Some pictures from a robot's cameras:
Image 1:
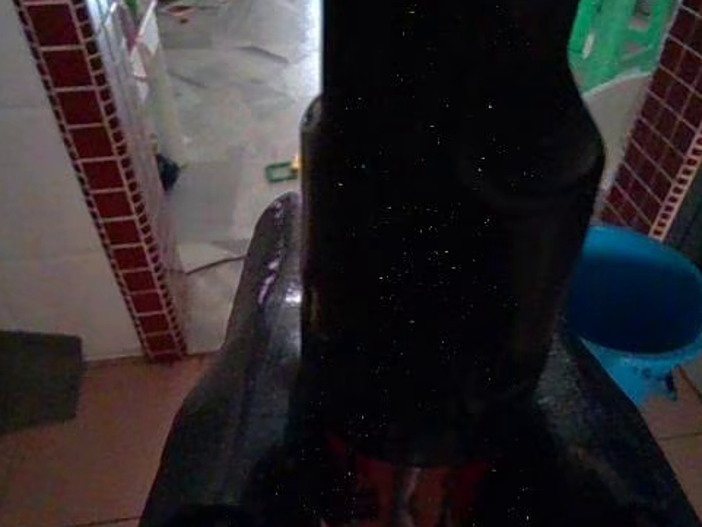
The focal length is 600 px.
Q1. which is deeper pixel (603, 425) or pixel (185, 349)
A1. Pixel (185, 349).

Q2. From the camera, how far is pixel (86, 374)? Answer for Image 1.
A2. 101.6 cm.

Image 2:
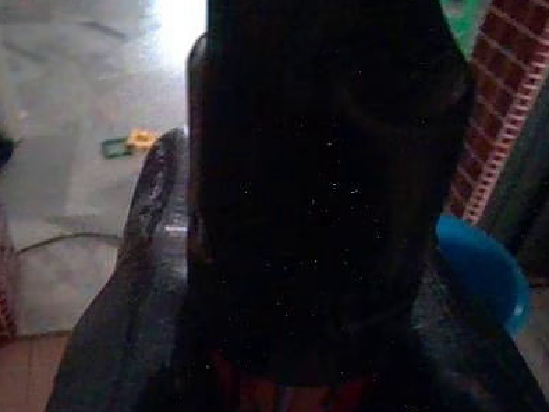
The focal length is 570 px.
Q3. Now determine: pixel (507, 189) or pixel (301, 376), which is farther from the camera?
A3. Pixel (507, 189).

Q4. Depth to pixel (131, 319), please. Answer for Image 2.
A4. 5.9 cm.

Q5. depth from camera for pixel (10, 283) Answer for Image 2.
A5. 96.2 cm.

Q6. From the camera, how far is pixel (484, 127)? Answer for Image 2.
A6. 103.3 cm.

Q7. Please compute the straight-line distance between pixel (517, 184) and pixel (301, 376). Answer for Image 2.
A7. 110.3 cm.

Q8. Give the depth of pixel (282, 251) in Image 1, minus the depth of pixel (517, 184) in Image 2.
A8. -99.1 cm.

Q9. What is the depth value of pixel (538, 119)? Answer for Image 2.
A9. 97.4 cm.

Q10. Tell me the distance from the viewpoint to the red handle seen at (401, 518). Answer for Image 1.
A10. 7.0 cm.

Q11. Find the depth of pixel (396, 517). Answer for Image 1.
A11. 7.0 cm.

